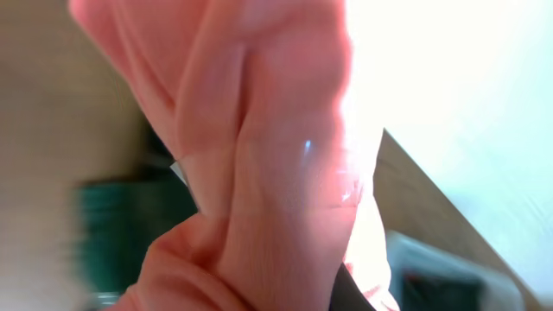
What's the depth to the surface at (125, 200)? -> ~11.5 inches
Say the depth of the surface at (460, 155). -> ~22.8 inches
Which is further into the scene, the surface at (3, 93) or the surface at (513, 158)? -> the surface at (513, 158)
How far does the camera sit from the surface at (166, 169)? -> ~12.8 inches
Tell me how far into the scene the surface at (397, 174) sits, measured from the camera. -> ~24.3 inches
